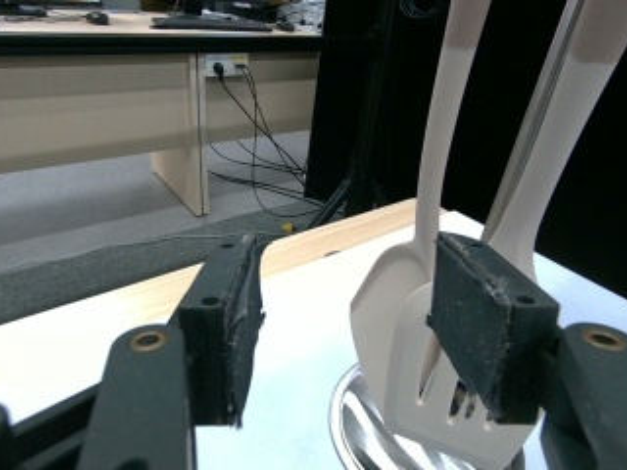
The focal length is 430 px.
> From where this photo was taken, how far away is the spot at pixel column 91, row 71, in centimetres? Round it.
Around 127 cm.
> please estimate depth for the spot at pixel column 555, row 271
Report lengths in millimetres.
Around 532 mm.
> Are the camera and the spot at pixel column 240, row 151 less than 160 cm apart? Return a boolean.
False
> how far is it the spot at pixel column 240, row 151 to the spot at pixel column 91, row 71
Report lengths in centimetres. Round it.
Around 109 cm.
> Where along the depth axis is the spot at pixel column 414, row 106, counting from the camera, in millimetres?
Around 1419 mm.
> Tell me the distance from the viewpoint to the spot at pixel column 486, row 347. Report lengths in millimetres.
Around 78 mm.
